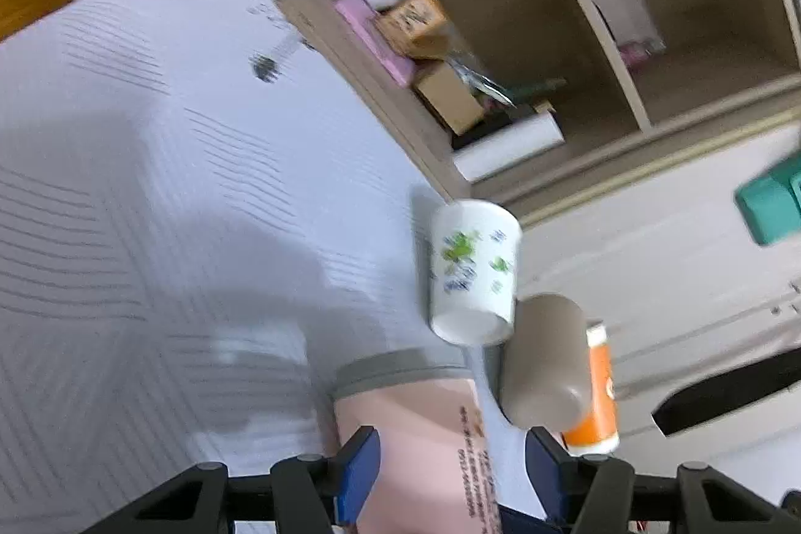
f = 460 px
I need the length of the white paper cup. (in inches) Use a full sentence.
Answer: The longest visible dimension of the white paper cup is 3.9 in.
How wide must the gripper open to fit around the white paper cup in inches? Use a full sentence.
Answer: The width across the white paper cup works out to 2.2 in.
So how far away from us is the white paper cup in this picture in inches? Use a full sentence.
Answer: The image puts the white paper cup at a depth of 11.7 in.
